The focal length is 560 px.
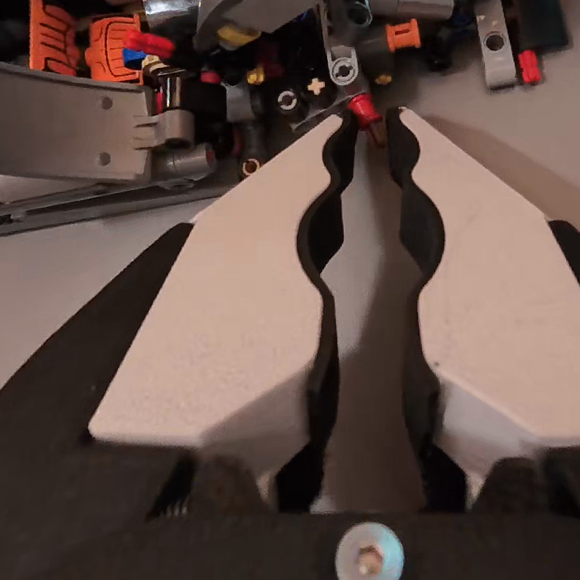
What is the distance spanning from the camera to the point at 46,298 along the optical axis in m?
0.190

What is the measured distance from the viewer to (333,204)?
10.1cm

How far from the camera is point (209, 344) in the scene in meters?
0.079

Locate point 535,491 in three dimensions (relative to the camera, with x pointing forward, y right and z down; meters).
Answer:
(0.060, 0.026, 0.020)

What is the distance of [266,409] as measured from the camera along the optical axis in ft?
0.236

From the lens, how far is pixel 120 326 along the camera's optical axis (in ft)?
0.274

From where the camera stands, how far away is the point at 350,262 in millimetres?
159

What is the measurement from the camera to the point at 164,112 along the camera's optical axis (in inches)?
5.17

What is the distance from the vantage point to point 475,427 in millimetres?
69

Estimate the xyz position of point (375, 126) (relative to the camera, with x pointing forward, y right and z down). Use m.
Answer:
(0.154, 0.025, -0.048)

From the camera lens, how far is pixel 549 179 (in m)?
0.142

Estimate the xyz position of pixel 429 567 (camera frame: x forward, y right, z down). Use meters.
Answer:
(0.054, 0.013, 0.023)
